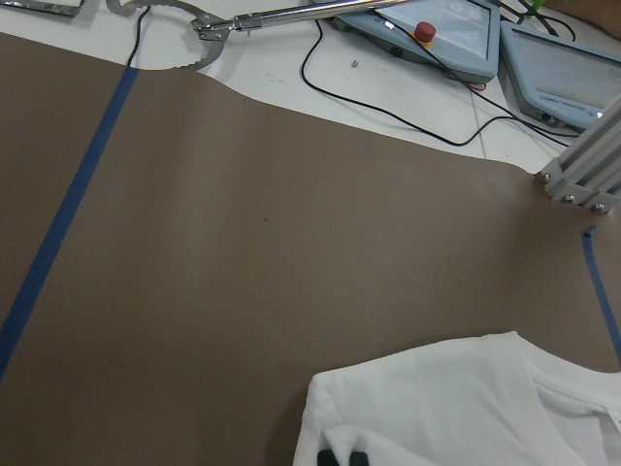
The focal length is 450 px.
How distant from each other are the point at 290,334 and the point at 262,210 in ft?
0.30

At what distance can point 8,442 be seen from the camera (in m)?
0.20

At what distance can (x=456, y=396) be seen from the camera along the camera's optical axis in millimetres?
276

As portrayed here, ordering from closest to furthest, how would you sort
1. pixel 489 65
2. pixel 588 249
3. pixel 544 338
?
pixel 544 338 < pixel 588 249 < pixel 489 65

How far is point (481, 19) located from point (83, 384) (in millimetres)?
781

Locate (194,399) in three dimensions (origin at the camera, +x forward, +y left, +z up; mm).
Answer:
(234, 60, -85)

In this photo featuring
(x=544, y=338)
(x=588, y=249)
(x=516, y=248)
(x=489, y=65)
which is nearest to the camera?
(x=544, y=338)

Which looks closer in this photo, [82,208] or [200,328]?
[200,328]

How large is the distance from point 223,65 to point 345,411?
44.1 centimetres

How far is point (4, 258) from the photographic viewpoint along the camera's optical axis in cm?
24.6

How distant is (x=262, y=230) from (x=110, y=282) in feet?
0.32

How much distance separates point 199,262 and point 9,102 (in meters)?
0.17

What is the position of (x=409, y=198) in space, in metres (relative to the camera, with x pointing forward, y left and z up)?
(0.360, -0.079, 0.030)

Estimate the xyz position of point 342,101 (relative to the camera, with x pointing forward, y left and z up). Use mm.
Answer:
(572, -39, 170)

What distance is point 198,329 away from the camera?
0.26 meters

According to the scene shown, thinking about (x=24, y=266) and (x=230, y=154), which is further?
(x=230, y=154)

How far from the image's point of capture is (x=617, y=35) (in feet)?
2.97

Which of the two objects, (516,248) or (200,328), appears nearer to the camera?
(200,328)

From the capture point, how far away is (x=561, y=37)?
0.78m

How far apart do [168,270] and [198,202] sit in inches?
2.15

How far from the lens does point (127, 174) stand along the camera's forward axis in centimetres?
29.8

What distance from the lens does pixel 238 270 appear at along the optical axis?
28.2 centimetres

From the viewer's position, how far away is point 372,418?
0.25 m
